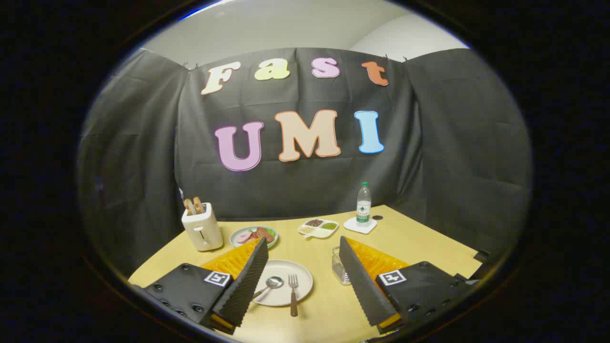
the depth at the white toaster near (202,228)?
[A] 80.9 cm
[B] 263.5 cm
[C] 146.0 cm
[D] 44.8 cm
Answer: [D]
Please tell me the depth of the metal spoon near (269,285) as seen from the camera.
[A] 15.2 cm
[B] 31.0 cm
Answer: [B]
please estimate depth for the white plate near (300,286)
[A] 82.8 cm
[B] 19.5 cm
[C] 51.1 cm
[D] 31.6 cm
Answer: [D]
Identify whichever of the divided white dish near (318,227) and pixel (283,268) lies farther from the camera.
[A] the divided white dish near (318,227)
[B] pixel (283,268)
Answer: [A]
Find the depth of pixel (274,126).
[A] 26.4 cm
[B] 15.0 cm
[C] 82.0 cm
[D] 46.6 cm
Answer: [C]
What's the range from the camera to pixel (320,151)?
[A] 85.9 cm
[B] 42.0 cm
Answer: [A]
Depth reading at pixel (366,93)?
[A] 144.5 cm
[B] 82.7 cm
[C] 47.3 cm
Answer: [B]
